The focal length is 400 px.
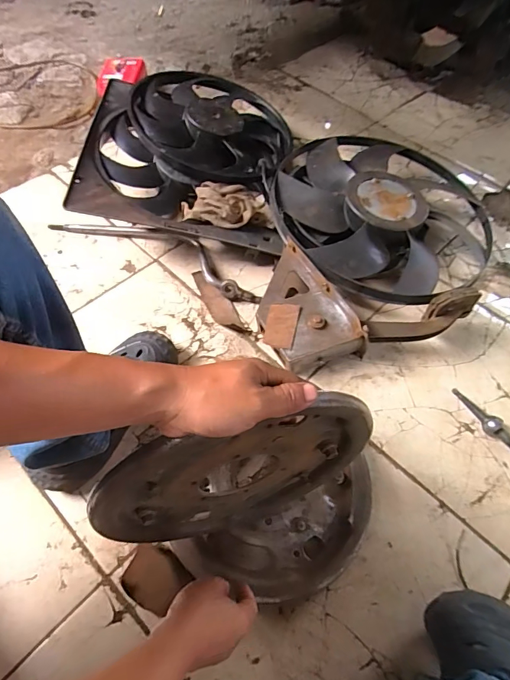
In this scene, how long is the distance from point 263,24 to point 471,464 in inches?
53.41

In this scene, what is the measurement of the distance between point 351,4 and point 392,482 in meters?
1.44

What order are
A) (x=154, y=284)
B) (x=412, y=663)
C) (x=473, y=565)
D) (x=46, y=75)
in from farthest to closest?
(x=46, y=75) > (x=154, y=284) > (x=473, y=565) > (x=412, y=663)

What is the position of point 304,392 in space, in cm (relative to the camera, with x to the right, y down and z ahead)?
(3.9, 4.2, 31.8)

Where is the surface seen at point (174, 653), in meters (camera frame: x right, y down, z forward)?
(-0.065, 0.254, 0.325)

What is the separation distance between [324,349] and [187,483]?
0.34m

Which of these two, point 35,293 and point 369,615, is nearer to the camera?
point 35,293

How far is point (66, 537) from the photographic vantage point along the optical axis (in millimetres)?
552

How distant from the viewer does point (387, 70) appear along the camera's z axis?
114.2cm

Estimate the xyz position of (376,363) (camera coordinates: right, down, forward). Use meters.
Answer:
(0.215, 0.042, 0.712)

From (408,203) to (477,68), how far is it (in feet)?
2.22

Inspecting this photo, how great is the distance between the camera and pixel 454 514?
1.916 feet

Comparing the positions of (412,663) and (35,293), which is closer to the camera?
(35,293)

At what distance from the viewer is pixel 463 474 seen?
612 mm

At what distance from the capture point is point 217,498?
0.47 m

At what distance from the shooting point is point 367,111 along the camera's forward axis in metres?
1.08

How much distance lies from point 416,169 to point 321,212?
0.39m

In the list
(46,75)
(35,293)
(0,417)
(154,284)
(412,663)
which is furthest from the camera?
(46,75)

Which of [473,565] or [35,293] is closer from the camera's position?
[35,293]

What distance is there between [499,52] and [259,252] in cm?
95.2

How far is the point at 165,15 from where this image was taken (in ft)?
4.17

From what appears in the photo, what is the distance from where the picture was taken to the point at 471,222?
34.39 inches

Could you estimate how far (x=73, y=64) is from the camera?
1122mm
